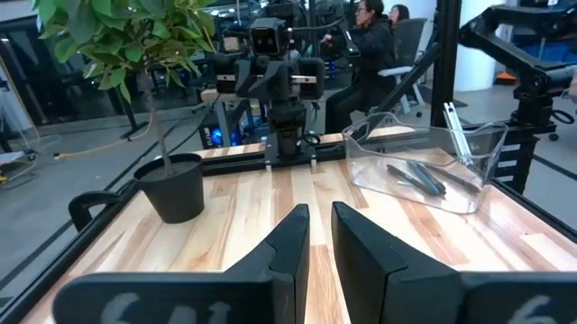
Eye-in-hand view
Input: Quick one: depth of the pens at x=427, y=181?
Output: The depth is 0.475 metres.
Input: Tell me how far it is between point x=450, y=120 and the pens at x=427, y=181.
Output: roughly 0.243 metres
Input: Find the depth of point x=29, y=84.
Output: About 4.450 metres.
Input: Where along the depth axis is point x=448, y=32, counting from the camera?
Output: Its depth is about 0.583 metres.
